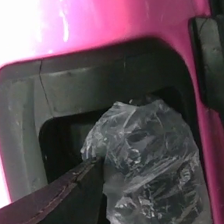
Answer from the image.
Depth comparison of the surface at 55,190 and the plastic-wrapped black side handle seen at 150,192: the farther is the plastic-wrapped black side handle seen at 150,192.
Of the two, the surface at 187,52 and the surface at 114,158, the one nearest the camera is the surface at 114,158.
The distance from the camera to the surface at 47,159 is 14.4 centimeters.
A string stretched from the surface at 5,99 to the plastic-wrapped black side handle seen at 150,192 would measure 6.9 centimeters.
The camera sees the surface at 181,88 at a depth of 14.5 centimeters.
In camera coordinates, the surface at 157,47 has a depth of 13.9 centimeters.
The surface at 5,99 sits 14.4 centimeters from the camera.
